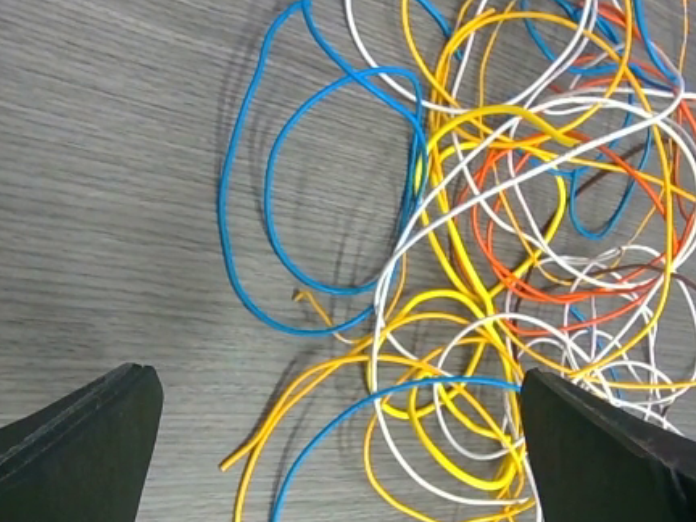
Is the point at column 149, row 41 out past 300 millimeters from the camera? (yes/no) no
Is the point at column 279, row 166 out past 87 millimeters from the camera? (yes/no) yes
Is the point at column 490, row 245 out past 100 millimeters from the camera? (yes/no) yes
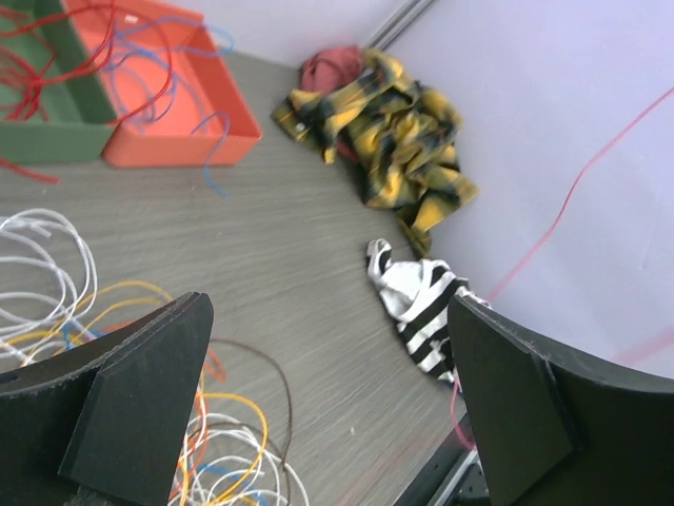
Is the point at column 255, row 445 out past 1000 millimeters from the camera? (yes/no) no
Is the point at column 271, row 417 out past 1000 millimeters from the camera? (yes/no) no
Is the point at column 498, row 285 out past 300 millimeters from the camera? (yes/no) yes
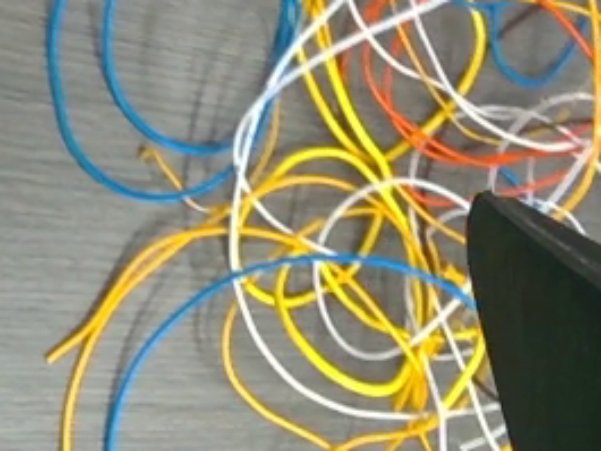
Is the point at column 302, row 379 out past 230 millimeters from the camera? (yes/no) yes
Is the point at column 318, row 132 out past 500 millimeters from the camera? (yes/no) no
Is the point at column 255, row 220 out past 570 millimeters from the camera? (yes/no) no
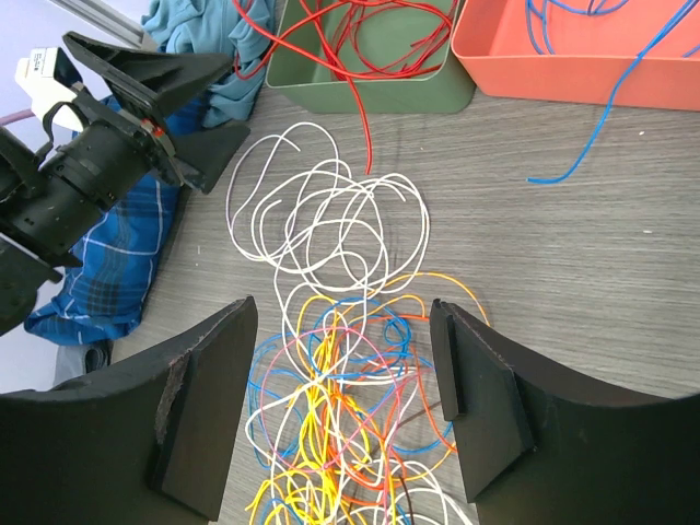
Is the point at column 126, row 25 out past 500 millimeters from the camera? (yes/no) yes
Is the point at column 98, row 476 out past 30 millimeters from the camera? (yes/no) yes
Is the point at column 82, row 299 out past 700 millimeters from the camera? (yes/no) no
